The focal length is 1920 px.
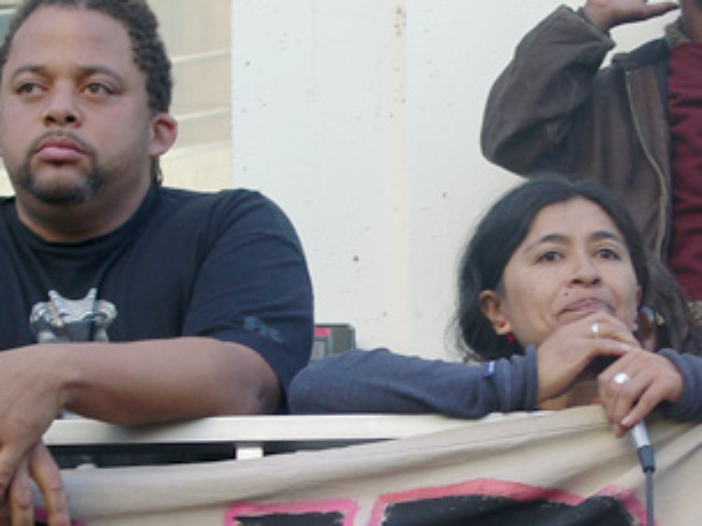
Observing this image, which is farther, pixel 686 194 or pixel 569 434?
pixel 686 194

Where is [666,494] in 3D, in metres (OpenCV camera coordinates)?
(0.48, 0.36, 2.91)

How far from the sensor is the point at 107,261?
142 inches

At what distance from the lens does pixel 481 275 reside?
3.93 m

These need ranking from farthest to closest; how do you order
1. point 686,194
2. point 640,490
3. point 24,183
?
point 686,194 > point 24,183 > point 640,490

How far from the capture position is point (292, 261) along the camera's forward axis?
3543mm

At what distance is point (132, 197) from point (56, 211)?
0.16 m

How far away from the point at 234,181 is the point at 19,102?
1768mm

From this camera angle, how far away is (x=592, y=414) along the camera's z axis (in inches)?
116

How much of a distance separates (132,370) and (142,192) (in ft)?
2.36

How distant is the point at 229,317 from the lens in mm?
3375

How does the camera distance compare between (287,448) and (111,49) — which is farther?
(111,49)

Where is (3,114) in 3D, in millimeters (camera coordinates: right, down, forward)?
(-659, -282, 3713)

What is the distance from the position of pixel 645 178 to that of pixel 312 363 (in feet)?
6.01

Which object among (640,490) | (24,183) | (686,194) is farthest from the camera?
(686,194)

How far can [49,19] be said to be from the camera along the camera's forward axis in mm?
3808

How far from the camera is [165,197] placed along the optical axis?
3.74 meters

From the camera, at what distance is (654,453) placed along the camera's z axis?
9.60 feet

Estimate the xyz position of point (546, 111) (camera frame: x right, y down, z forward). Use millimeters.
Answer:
(503, -390, 4934)

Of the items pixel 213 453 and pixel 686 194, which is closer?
pixel 213 453

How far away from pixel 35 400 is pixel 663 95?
2.51m

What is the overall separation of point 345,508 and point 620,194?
2.10 meters

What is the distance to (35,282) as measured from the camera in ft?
11.7
